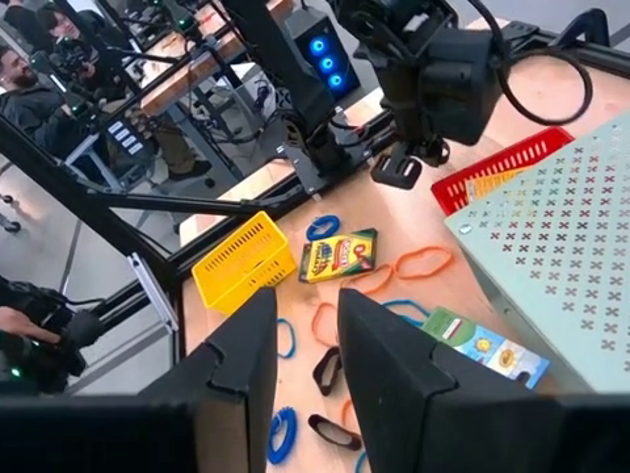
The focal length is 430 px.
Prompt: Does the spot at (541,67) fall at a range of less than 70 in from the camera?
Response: Yep.

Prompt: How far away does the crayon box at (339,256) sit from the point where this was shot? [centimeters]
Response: 60.8 cm.

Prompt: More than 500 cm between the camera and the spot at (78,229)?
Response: Nope.

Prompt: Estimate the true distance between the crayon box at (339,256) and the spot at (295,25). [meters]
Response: 2.248 m.

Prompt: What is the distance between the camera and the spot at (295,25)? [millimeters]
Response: 2468 mm.

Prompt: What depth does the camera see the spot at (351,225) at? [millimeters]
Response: 652 mm.

